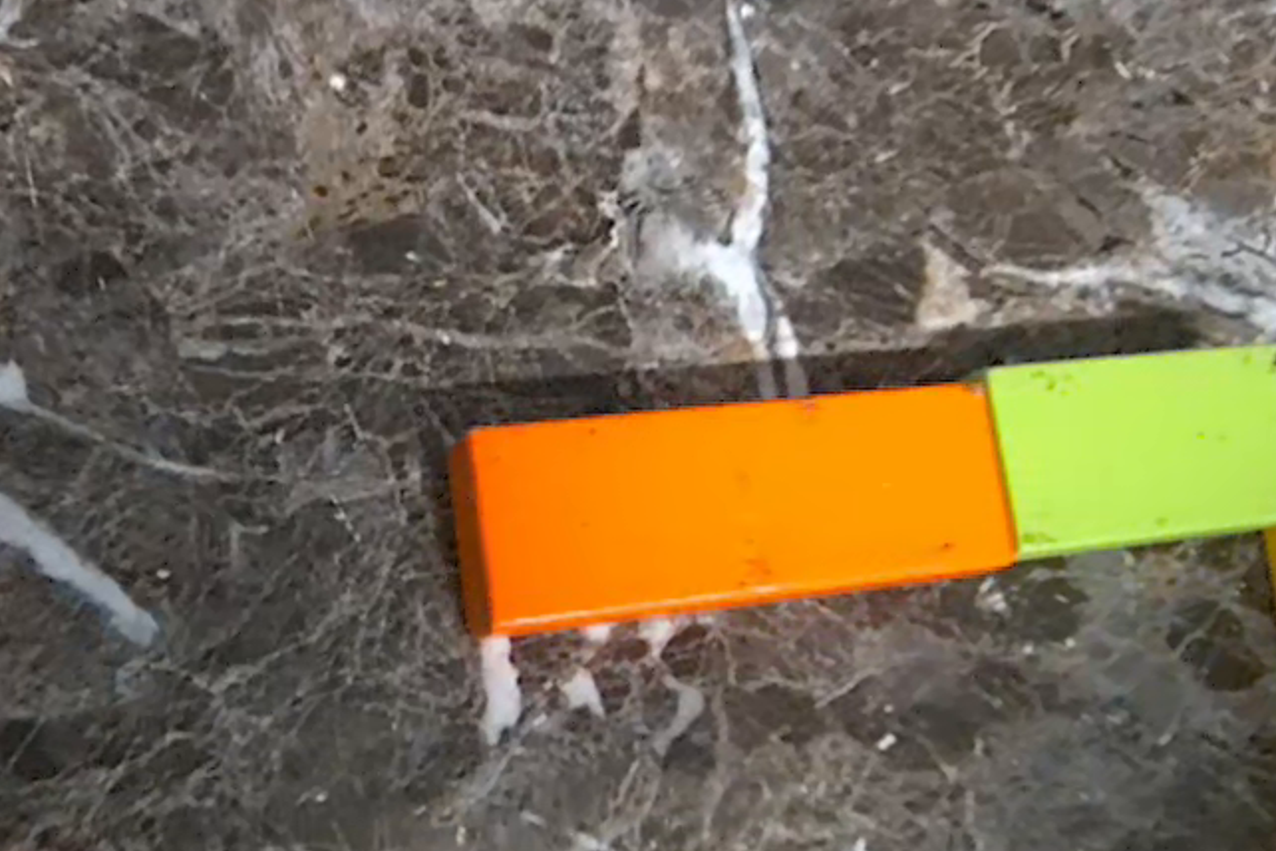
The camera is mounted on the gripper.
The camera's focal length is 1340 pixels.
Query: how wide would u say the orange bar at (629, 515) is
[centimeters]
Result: 2.9 cm.
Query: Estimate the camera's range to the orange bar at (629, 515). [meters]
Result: 0.202 m.
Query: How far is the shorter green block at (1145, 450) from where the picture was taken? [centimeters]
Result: 22.4 cm.
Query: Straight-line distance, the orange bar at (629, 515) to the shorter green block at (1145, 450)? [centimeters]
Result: 9.3 cm.
